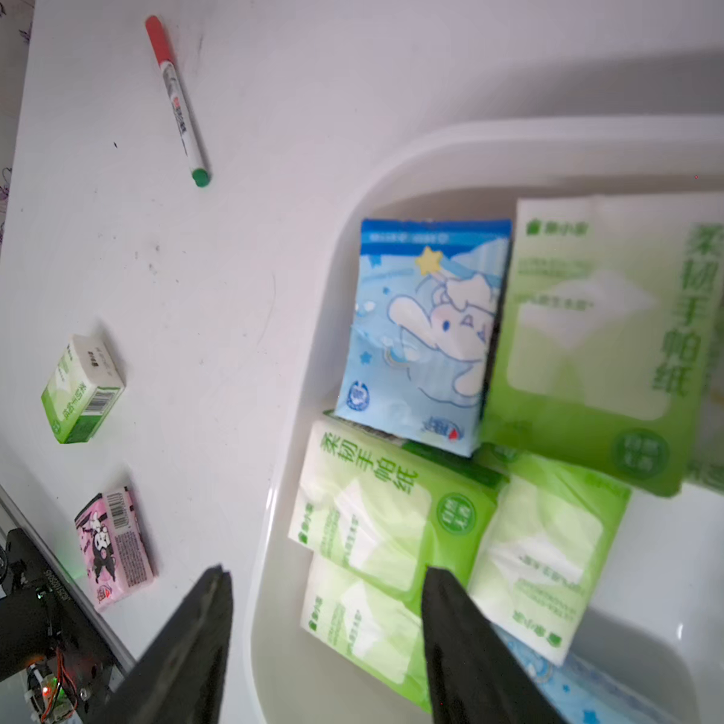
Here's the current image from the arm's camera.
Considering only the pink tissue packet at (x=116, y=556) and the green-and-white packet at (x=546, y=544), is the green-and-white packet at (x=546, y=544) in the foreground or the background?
the foreground
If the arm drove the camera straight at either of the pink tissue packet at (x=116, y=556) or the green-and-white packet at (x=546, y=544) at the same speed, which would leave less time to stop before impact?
the green-and-white packet
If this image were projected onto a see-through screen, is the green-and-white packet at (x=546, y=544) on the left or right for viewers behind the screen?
left
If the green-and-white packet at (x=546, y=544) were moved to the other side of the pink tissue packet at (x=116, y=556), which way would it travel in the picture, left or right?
left
